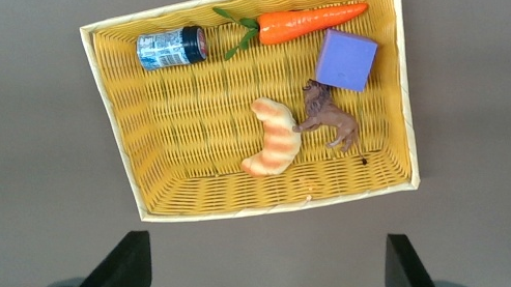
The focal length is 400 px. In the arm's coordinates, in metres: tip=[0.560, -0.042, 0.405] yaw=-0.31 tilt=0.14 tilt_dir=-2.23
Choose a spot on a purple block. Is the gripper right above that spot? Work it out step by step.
Purple block: at (345, 59)
Going straight down, the gripper lands at: (301, 69)
Gap right in the picture ≈ 0.055 m
Gap up in the picture ≈ 0.023 m
Picture right, in the arm's axes = (cos(yaw), sin(yaw)) = (cos(-0.31), sin(-0.31)) = (0.952, -0.305)
Picture up, in the arm's axes = (-sin(yaw), cos(yaw)) = (0.305, 0.952)
Move = gap right · picture right + gap up · picture up = 0.055 · (0.952, -0.305) + 0.023 · (0.305, 0.952) = (0.059, 0.005) m
Target = tip + move = (0.560, -0.042) + (0.059, 0.005) = (0.619, -0.037) m
Length of the move = √(0.059² + 0.005²) = 0.059 m
Lined up (within 0.02 m)? 0.059 ≥ 0.02, so no
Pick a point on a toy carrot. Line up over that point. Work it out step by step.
Toy carrot: at (279, 27)
Going straight down, the gripper lands at: (301, 69)
Gap right in the picture ≈ -0.026 m
Gap up in the picture ≈ 0.060 m
Picture right, in the arm's axes = (cos(yaw), sin(yaw)) = (cos(-0.31), sin(-0.31)) = (0.952, -0.305)
Picture up, in the arm's axes = (-sin(yaw), cos(yaw)) = (0.305, 0.952)
Move = gap right · picture right + gap up · picture up = -0.026 · (0.952, -0.305) + 0.060 · (0.305, 0.952) = (-0.006, 0.065) m
Target = tip + move = (0.560, -0.042) + (-0.006, 0.065) = (0.554, 0.023) m
Length of the move = √((-0.006)² + 0.065²) = 0.065 m
Lined up to begin with (within 0.02 m)? 0.065 ≥ 0.02, so no
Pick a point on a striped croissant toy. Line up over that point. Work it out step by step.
Striped croissant toy: at (279, 152)
Going straight down, the gripper lands at: (301, 69)
Gap right in the picture ≈ -0.031 m
Gap up in the picture ≈ -0.109 m
Picture right, in the arm's axes = (cos(yaw), sin(yaw)) = (cos(-0.31), sin(-0.31)) = (0.952, -0.305)
Picture up, in the arm's axes = (-sin(yaw), cos(yaw)) = (0.305, 0.952)
Move = gap right · picture right + gap up · picture up = -0.031 · (0.952, -0.305) + (-0.109) · (0.305, 0.952) = (-0.063, -0.094) m
Target = tip + move = (0.560, -0.042) + (-0.063, -0.094) = (0.497, -0.136) m
Length of the move = √((-0.063)² + (-0.094)²) = 0.113 m
Lined up to begin with (within 0.02 m)? 0.113 ≥ 0.02, so no
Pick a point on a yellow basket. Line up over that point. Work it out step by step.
Yellow basket: at (187, 126)
Going straight down, the gripper lands at: (301, 69)
Gap right in the picture ≈ -0.167 m
Gap up in the picture ≈ -0.084 m
Picture right, in the arm's axes = (cos(yaw), sin(yaw)) = (cos(-0.31), sin(-0.31)) = (0.952, -0.305)
Picture up, in the arm's axes = (-sin(yaw), cos(yaw)) = (0.305, 0.952)
Move = gap right · picture right + gap up · picture up = -0.167 · (0.952, -0.305) + (-0.084) · (0.305, 0.952) = (-0.185, -0.029) m
Target = tip + move = (0.560, -0.042) + (-0.185, -0.029) = (0.375, -0.071) m
Length of the move = √((-0.185)² + (-0.029)²) = 0.187 m
Lined up to begin with (within 0.02 m)? 0.187 ≥ 0.02, so no
